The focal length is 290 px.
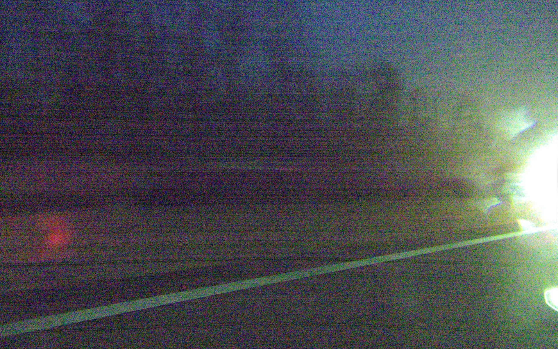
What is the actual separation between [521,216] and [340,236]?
32.3 feet

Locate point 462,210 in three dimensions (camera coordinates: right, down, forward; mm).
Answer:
(5999, 1088, 9473)

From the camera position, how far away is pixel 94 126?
28.9m

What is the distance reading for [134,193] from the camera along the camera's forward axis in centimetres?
552

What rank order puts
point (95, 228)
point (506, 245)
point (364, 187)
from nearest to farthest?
1. point (95, 228)
2. point (506, 245)
3. point (364, 187)

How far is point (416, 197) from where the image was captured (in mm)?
8446

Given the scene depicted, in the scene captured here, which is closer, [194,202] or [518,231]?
[194,202]

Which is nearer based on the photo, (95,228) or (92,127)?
(95,228)

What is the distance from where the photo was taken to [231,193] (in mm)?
6033

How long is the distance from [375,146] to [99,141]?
57585mm

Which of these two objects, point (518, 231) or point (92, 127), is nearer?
point (518, 231)

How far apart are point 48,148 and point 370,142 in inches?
2453

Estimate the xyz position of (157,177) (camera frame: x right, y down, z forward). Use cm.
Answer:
(-257, 3, 595)

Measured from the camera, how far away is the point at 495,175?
1473 cm

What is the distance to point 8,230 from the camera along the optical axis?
3589mm

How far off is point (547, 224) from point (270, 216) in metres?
10.9

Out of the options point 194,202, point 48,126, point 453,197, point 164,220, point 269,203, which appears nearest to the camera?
point 164,220

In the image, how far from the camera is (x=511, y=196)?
38.0 ft

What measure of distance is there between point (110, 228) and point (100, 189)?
1861 mm

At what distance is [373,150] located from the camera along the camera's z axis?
71.2m

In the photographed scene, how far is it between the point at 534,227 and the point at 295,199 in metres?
8.75

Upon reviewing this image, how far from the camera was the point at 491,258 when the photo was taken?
5555 millimetres

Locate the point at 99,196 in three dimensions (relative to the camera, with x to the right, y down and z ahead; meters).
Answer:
(-3.55, 0.36, 5.59)
